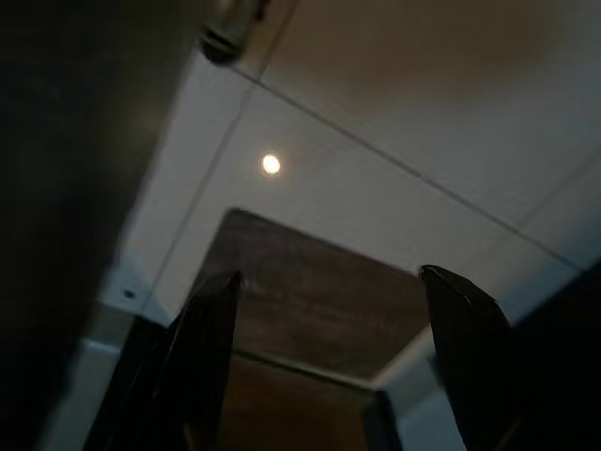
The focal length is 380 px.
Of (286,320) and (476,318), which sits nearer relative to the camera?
(476,318)

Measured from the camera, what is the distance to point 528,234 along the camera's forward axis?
2.532 feet

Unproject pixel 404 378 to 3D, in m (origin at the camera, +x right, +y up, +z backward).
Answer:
(0.273, -0.413, -1.003)

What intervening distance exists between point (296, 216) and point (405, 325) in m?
0.404

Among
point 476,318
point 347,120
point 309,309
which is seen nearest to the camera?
point 476,318

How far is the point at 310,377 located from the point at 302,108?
68.2cm

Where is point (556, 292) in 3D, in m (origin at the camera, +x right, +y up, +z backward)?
(0.581, -0.162, -0.864)

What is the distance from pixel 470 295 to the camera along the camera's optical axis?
88 millimetres

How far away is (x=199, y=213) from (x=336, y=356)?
0.503m

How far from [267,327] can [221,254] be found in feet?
0.732

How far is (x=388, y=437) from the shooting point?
3.465 ft

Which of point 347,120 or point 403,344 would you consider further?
point 403,344

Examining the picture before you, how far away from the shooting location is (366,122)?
23.85 inches

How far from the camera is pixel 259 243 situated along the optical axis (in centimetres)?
72.9

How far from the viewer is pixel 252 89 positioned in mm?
570

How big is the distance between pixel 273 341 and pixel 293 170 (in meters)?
0.438

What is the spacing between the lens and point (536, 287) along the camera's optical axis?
850 millimetres

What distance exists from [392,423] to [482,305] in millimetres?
1151

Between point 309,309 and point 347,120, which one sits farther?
point 309,309

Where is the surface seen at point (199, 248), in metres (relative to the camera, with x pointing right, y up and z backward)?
(-0.194, -0.052, -0.732)

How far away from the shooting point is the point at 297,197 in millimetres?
676

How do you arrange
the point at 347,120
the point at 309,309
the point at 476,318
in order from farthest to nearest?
the point at 309,309 → the point at 347,120 → the point at 476,318

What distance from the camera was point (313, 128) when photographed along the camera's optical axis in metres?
0.608
